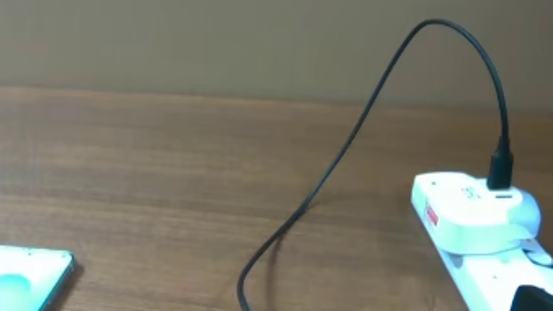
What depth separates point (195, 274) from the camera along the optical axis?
14.84 inches

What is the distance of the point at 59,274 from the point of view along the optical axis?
359 mm

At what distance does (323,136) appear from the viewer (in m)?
0.560

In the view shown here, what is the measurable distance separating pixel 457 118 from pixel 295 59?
0.639ft

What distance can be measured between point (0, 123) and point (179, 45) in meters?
0.219

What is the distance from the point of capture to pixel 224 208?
1.458 feet

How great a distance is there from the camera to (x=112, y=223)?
0.423 meters

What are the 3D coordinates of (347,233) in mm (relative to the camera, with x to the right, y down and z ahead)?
(55, 59, 420)

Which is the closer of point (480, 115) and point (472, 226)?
point (472, 226)

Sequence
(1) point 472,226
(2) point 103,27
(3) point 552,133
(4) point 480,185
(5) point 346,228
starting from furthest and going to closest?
(2) point 103,27 → (3) point 552,133 → (5) point 346,228 → (4) point 480,185 → (1) point 472,226

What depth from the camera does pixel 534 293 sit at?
0.301 feet

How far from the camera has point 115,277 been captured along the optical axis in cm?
37.1

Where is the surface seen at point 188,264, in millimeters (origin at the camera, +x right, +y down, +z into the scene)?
(-63, 78, 385)

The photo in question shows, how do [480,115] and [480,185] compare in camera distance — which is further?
[480,115]

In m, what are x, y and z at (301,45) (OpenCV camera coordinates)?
(0.029, -0.128, 0.610)

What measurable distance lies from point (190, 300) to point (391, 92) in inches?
14.85

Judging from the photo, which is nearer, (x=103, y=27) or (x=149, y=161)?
(x=149, y=161)

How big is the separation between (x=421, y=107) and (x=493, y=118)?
0.079 m

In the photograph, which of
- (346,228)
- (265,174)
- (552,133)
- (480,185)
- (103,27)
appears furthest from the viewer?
(103,27)

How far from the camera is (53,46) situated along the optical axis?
639mm

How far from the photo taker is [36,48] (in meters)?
0.642

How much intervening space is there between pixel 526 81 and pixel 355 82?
0.624 feet

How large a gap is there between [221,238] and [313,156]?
15.1 centimetres
